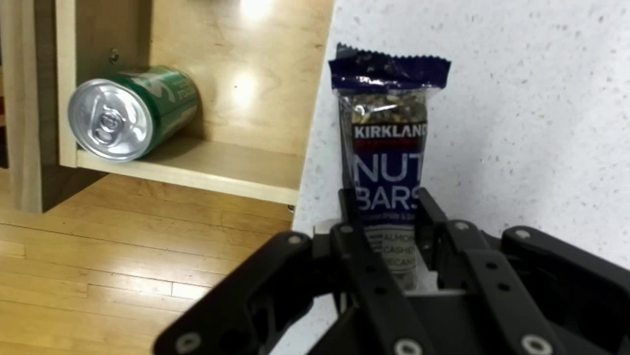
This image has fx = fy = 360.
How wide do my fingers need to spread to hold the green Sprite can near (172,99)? 5.7 cm.
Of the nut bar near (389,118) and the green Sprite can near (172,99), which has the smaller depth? The nut bar.
